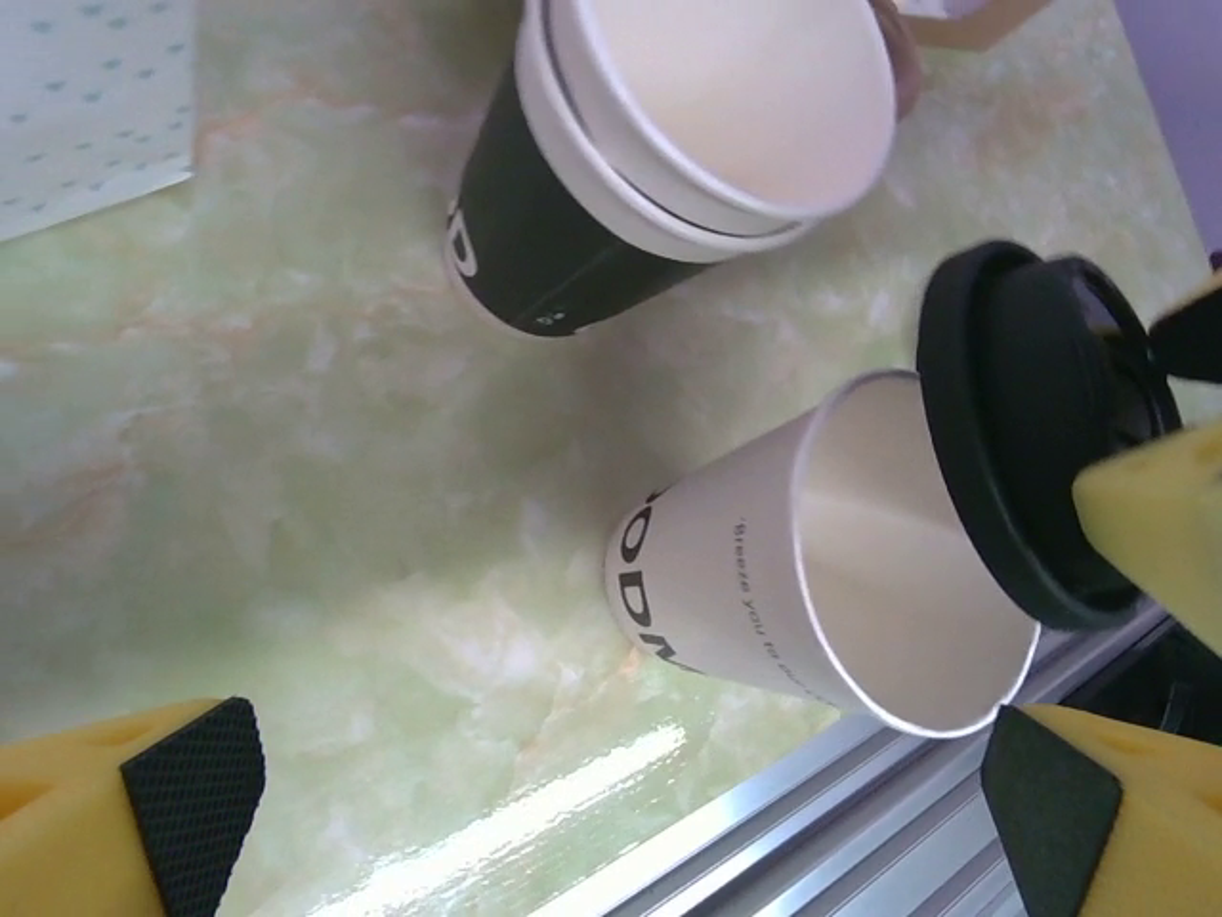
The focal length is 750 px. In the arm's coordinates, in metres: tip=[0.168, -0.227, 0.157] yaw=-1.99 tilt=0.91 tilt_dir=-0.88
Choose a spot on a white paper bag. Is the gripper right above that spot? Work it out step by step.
White paper bag: at (96, 71)
Going straight down, the gripper lands at: (375, 675)
Offset right in the picture ≈ -0.083 m
Offset up in the picture ≈ 0.122 m
Picture right, in the arm's axes = (cos(yaw), sin(yaw)) = (cos(-1.99), sin(-1.99)) = (-0.407, -0.913)
Picture up, in the arm's axes = (-sin(yaw), cos(yaw)) = (0.913, -0.407)
Move = offset right × picture right + offset up × picture up = -0.083 × (-0.407, -0.913) + 0.122 × (0.913, -0.407) = (0.145, 0.026) m
New position = tip + move = (0.168, -0.227) + (0.145, 0.026) = (0.313, -0.201) m
Length of the move = √(0.145² + 0.026²) = 0.147 m
Lined up (within 0.02 m)? 0.147 ≥ 0.02, so no
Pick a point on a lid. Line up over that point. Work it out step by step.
Lid: at (1041, 381)
Going straight down, the gripper lands at: (375, 675)
Offset right in the picture ≈ 0.083 m
Offset up in the picture ≈ 0.055 m
Picture right, in the arm's axes = (cos(yaw), sin(yaw)) = (cos(-1.99), sin(-1.99)) = (-0.407, -0.913)
Picture up, in the arm's axes = (-sin(yaw), cos(yaw)) = (0.913, -0.407)
Move = offset right × picture right + offset up × picture up = 0.083 × (-0.407, -0.913) + 0.055 × (0.913, -0.407) = (0.016, -0.098) m
New position = tip + move = (0.168, -0.227) + (0.016, -0.098) = (0.184, -0.325) m
Length of the move = √(0.016² + (-0.098)²) = 0.099 m
Lined up before the move (within 0.02 m)? 0.099 ≥ 0.02, so no
